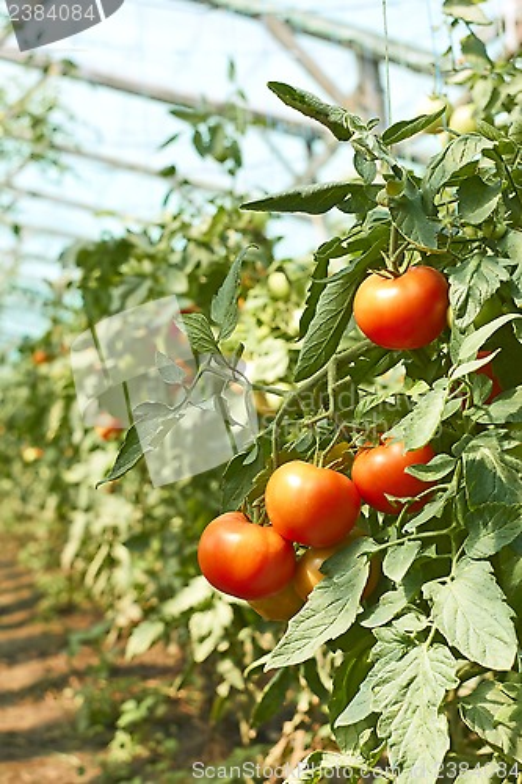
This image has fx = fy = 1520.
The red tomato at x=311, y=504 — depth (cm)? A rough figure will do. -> 109 cm.
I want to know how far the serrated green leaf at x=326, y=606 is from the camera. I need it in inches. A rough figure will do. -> 43 in.
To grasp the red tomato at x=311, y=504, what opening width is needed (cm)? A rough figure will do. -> 7 cm.
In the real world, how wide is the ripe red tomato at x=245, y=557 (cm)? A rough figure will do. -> 7 cm.
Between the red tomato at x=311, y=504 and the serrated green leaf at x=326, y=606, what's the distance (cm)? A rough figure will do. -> 7 cm.
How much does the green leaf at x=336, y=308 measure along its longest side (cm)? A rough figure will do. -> 13 cm.
